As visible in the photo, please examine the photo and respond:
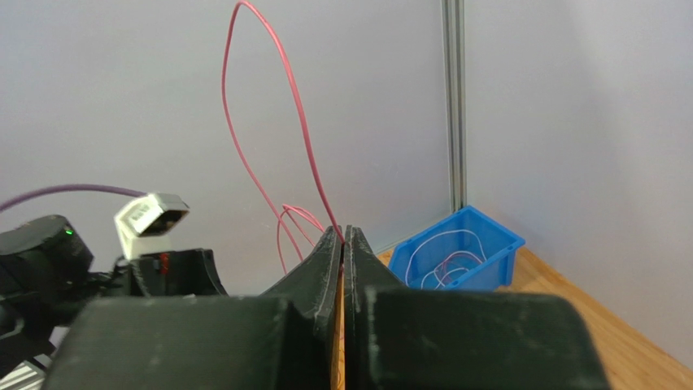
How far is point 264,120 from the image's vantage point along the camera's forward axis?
0.677 metres

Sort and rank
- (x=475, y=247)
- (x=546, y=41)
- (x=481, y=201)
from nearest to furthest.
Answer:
(x=546, y=41) → (x=475, y=247) → (x=481, y=201)

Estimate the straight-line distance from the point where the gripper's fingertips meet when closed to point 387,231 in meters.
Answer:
0.809

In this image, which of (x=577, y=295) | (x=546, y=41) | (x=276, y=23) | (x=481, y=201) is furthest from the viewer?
(x=481, y=201)

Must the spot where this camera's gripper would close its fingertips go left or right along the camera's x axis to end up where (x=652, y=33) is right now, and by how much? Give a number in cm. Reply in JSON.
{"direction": "right", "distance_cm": 37.4}

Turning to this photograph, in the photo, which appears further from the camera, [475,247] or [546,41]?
[475,247]

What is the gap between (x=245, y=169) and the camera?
708 millimetres

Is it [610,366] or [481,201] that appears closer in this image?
[610,366]

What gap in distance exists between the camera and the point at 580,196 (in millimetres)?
607

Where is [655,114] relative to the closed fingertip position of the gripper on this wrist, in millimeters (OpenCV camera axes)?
(405, -118, 299)

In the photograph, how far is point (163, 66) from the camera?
57.3 centimetres

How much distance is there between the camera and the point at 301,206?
2.630ft

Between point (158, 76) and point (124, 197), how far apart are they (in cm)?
23.4

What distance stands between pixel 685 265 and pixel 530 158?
279 mm

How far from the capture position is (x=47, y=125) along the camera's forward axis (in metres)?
0.551

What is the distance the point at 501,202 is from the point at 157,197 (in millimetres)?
737

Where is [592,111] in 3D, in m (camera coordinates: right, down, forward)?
(0.379, -0.122, 0.526)

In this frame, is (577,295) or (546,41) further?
(577,295)

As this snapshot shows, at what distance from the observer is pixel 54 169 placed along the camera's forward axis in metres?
0.582

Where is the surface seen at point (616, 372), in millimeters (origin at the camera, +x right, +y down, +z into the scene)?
(443, 292, 562)

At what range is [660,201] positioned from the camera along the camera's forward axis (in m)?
0.485

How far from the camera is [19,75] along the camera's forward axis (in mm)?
511

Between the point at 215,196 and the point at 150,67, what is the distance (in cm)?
26.3

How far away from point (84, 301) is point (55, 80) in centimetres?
38.4

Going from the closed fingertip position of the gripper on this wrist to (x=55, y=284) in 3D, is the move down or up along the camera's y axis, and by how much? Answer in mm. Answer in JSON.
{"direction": "down", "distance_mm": 68}

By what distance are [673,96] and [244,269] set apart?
2.646 feet

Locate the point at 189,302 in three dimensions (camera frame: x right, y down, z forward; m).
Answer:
(-0.015, 0.011, 0.034)
